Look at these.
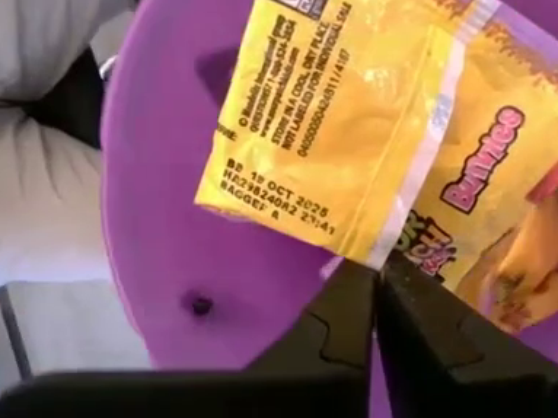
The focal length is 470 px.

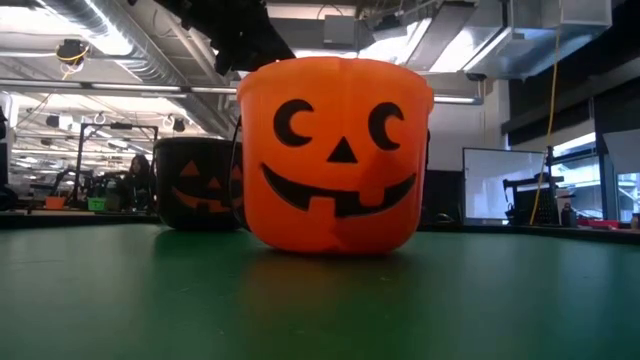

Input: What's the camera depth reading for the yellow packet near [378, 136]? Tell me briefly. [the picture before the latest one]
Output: Estimated at 9.5 cm.
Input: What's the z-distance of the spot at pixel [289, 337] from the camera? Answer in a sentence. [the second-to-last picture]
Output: It's about 6.6 cm away.
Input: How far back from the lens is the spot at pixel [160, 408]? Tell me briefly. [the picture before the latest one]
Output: Looks like 3.7 cm.
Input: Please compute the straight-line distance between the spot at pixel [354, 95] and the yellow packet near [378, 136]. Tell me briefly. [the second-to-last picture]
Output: Roughly 1.0 cm in a straight line.
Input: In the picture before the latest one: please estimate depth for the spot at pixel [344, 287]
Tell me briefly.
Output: Somewhere near 8.1 cm.
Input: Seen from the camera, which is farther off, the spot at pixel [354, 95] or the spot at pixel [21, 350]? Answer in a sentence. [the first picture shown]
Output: The spot at pixel [21, 350] is the more distant one.
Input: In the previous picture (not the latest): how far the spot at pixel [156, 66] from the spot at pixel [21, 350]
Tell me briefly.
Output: Somewhere around 167.0 cm.
